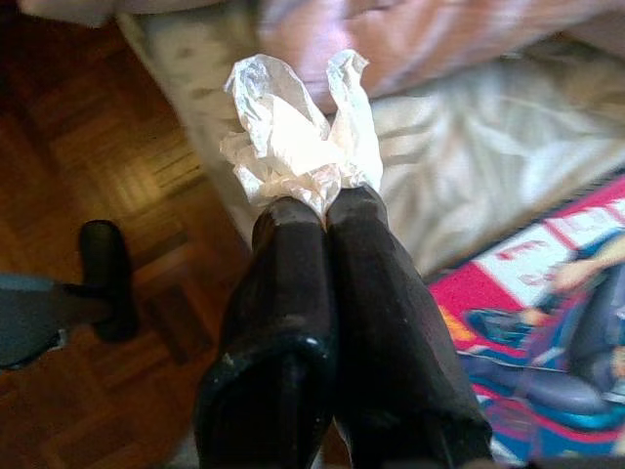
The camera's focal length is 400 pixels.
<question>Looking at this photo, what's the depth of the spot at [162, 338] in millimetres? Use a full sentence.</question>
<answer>From where the picture was taken, the spot at [162, 338] is about 687mm away.</answer>
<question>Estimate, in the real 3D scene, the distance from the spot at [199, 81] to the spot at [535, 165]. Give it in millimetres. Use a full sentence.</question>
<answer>The spot at [199, 81] and the spot at [535, 165] sit about 195mm from each other.</answer>
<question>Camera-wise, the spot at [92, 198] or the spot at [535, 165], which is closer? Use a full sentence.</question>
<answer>Of the spot at [92, 198] and the spot at [535, 165], the shallower in depth is the spot at [535, 165].</answer>
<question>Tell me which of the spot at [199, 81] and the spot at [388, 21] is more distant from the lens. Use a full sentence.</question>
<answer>Out of the spot at [199, 81] and the spot at [388, 21], the one further from the camera is the spot at [199, 81].</answer>
